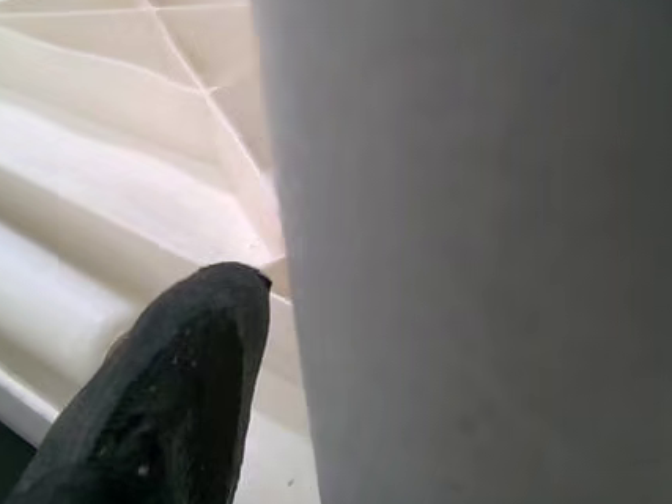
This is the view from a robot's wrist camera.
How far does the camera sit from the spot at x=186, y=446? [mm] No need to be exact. 66
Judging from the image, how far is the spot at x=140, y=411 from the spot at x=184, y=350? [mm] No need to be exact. 8
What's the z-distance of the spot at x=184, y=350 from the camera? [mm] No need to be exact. 69
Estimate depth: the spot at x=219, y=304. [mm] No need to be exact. 75
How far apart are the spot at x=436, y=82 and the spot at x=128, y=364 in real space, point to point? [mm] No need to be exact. 42
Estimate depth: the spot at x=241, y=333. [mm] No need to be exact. 75
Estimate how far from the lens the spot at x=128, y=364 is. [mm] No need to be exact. 67
